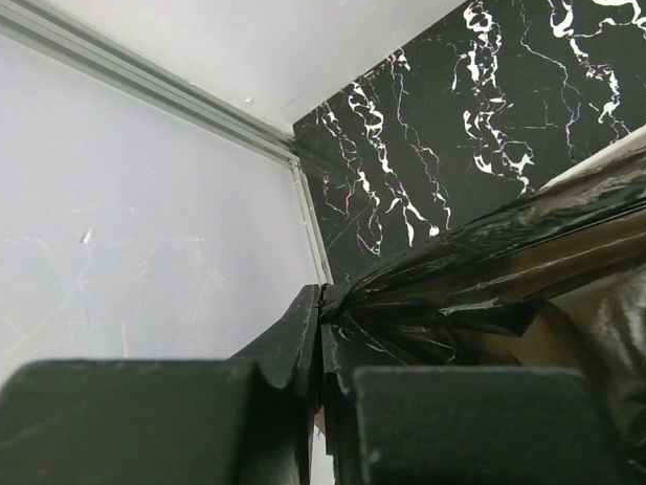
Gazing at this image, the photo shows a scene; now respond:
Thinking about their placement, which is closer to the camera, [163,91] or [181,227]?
[181,227]

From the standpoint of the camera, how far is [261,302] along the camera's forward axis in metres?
0.466

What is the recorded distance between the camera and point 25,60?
34.1 cm

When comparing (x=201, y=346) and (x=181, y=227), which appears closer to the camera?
(x=201, y=346)

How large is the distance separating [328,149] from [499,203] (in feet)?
0.788

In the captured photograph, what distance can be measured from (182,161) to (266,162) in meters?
0.156

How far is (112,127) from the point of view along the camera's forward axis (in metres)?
0.389

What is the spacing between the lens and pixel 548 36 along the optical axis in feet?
1.337

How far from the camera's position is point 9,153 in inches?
11.97

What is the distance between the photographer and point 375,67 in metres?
0.529

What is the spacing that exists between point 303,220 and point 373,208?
4.39 inches

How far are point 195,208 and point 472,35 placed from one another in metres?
0.364

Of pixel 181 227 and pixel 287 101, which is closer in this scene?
pixel 181 227

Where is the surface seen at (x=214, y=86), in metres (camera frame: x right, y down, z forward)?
(-0.132, -0.190, 0.495)

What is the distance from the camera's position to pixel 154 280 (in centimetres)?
36.4

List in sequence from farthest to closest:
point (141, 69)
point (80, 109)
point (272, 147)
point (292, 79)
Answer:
point (272, 147)
point (292, 79)
point (141, 69)
point (80, 109)

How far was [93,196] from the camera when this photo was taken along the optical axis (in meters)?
0.346

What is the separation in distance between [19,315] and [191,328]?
137 mm

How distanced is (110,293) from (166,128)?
20.6cm

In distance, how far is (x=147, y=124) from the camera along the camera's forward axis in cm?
42.6

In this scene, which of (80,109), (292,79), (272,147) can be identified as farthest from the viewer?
(272,147)

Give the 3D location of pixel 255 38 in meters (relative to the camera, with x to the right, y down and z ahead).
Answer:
(-0.074, -0.225, 0.448)

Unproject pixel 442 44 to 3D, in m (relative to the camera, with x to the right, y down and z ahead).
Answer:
(0.140, -0.232, 0.476)
